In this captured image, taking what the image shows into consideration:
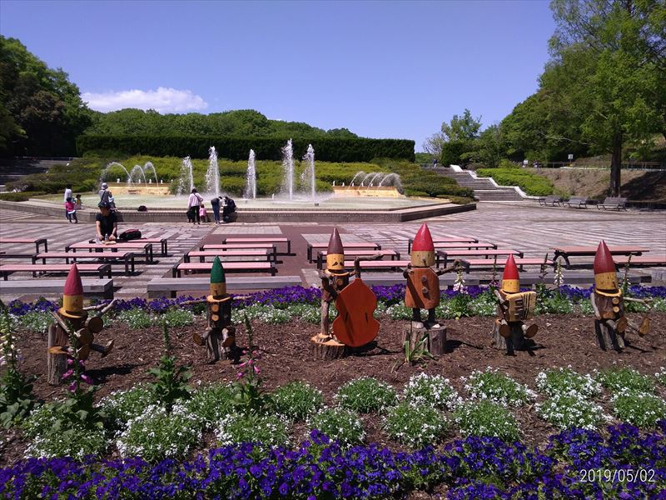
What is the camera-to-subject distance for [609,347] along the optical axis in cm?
533

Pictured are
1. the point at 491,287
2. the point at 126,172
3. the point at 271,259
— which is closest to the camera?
the point at 491,287

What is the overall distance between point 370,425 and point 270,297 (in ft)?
11.1

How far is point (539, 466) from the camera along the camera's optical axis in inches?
125

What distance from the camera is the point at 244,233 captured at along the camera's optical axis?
15625 millimetres

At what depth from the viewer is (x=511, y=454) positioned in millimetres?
3213

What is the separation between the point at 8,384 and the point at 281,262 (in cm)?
749

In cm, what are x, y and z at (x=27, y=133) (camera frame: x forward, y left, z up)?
(5131, 2986, 1136)

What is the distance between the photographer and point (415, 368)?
4812 millimetres

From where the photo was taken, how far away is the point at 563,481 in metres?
3.07

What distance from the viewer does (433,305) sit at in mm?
4957

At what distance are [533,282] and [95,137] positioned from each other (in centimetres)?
4498

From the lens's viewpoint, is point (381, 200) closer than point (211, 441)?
No

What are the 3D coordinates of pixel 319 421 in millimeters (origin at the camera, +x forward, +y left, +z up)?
(3670, 96, -1197)

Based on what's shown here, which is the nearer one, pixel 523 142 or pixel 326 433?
pixel 326 433

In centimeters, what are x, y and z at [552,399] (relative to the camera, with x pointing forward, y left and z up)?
(405, -170, -116)

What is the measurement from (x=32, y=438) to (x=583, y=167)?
45775mm

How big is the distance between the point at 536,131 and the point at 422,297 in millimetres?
47295

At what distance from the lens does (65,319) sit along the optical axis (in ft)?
14.6

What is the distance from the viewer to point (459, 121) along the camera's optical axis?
229 feet

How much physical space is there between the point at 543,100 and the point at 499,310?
49.5 m

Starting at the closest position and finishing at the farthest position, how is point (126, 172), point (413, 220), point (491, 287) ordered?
1. point (491, 287)
2. point (413, 220)
3. point (126, 172)

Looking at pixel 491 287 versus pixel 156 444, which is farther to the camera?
pixel 491 287
